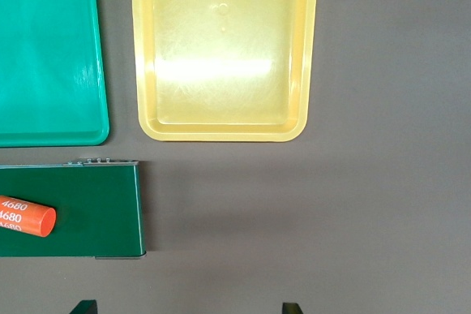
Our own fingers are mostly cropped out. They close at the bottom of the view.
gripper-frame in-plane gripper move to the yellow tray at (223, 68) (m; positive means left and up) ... [-0.030, 0.221]
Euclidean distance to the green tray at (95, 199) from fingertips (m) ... 0.376
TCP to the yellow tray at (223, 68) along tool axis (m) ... 0.360
